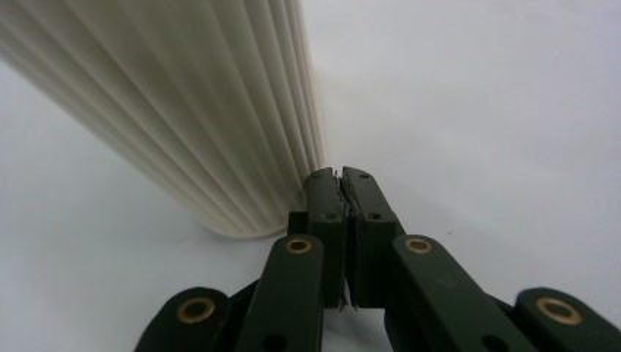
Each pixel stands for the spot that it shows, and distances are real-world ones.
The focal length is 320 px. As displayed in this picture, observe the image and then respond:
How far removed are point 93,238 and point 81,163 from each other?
0.038m

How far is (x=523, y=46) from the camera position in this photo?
0.141 metres

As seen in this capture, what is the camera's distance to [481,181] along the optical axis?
0.115 metres

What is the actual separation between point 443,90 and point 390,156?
0.040 meters

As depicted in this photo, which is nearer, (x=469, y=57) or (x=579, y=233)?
(x=579, y=233)

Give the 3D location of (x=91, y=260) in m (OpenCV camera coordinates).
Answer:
(-0.082, 0.032, 0.118)

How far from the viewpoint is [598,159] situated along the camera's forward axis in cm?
11.3

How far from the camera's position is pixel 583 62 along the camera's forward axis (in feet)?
0.438

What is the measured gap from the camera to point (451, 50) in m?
0.145

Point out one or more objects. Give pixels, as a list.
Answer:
- bottle [182,110]

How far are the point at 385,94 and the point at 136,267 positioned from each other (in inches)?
4.71

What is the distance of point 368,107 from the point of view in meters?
0.135

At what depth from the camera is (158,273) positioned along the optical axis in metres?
0.113

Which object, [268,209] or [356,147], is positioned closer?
[268,209]

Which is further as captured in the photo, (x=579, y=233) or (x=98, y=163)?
(x=98, y=163)

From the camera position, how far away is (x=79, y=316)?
10.9 cm

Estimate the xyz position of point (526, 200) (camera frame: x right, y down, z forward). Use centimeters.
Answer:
(7.5, 0.9, 10.9)

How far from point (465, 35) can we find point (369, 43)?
0.044 metres
